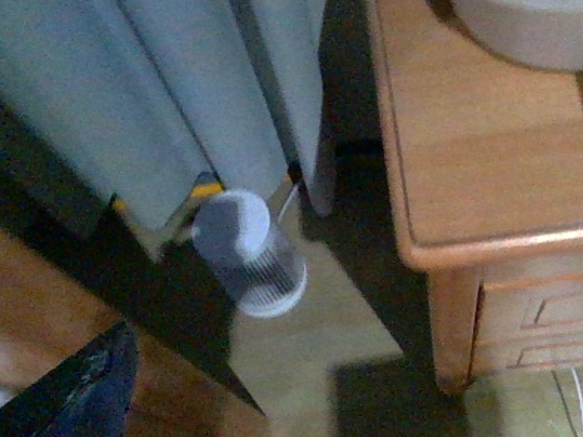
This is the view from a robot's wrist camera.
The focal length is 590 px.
Q: I need to know if the spot at (126, 405) is closer than 22 cm to the camera.
A: yes
Q: camera to the spot at (497, 391) distance pls
Use cm. Tell me briefly.
A: Depth: 76.9 cm.
Q: Let me know whether the spot at (257, 335) is farther from the camera than 50 cm.
A: yes
Q: Of the spot at (144, 174) and the spot at (509, 128), which is a longer way from the camera? Answer in a sentence.
A: The spot at (144, 174) is farther.
Q: What distance separates the spot at (413, 182) from the camera, in cm? Tell me briefly.
A: Maybe 38.9 cm.
Q: how about the spot at (297, 342), is it farther than 200 cm from the camera
A: no
